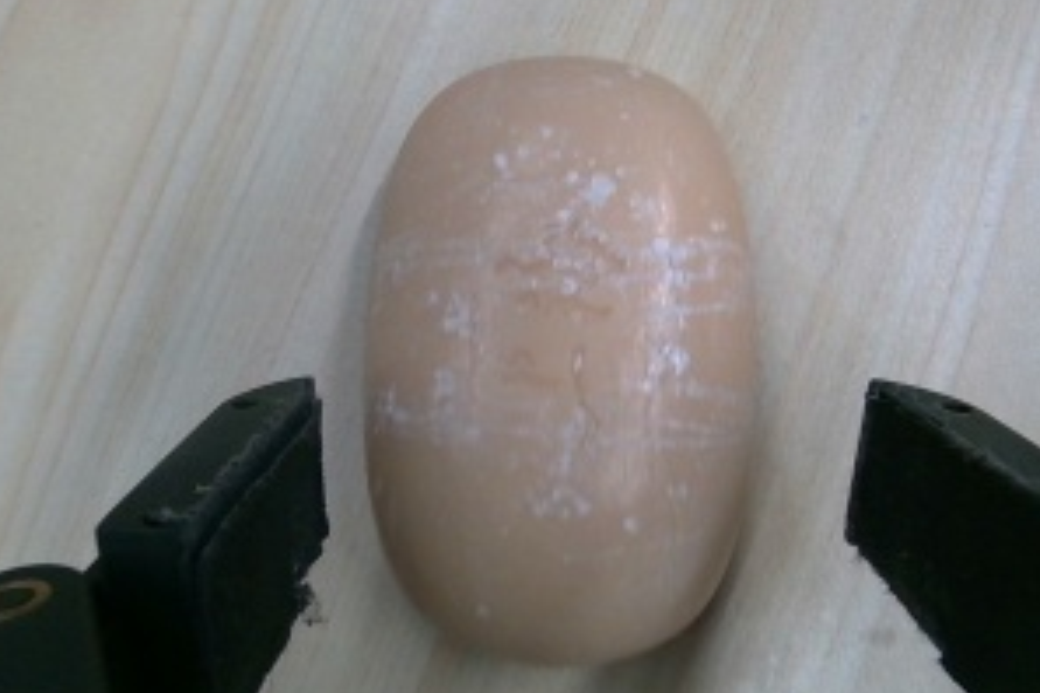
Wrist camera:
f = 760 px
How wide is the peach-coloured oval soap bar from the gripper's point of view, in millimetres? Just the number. 56
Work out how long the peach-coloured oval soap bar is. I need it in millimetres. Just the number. 89
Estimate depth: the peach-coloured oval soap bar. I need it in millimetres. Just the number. 104
